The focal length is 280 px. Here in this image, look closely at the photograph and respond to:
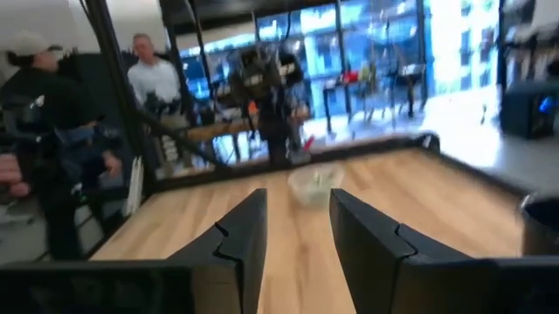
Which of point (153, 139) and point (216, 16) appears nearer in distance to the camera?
point (153, 139)

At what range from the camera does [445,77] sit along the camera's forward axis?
14.147ft

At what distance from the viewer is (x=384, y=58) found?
442.0 centimetres

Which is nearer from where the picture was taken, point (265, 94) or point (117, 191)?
point (265, 94)

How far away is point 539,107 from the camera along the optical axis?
2.719 meters

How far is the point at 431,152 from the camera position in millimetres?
690

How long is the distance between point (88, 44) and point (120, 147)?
362.6 cm

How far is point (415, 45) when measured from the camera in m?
4.334

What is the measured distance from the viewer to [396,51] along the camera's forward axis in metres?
4.381

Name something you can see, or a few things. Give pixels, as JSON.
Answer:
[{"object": "round tub", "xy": [316, 182]}]

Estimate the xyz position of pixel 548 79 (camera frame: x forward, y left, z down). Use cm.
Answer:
(289.7, -278.5, -78.1)

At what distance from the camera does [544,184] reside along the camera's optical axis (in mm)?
1955

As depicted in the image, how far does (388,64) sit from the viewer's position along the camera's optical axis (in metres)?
4.430

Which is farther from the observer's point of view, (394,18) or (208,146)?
(394,18)

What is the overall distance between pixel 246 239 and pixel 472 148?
3.374m

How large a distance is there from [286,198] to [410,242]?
0.541m

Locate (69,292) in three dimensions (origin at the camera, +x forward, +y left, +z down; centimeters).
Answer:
(3.4, 2.5, 1.6)

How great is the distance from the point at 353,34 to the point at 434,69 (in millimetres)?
1353
